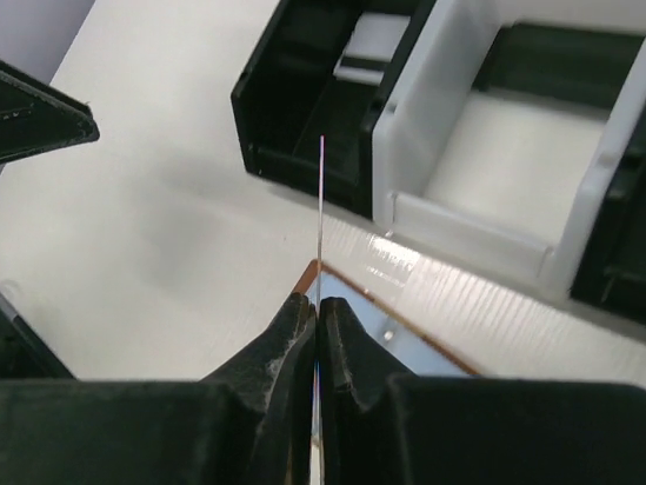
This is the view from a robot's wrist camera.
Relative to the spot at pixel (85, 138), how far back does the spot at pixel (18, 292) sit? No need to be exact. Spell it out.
Twenty-three centimetres

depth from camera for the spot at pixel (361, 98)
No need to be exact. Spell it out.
Thirty-six centimetres

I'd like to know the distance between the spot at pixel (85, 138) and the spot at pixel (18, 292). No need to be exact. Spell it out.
Thirty-three centimetres

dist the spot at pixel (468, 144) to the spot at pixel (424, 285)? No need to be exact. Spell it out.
Ten centimetres

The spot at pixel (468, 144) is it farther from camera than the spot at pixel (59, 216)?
No

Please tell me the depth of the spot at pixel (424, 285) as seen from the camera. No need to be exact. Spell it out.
Thirty centimetres

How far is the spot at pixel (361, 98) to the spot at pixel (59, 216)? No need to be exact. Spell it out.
Thirty-eight centimetres

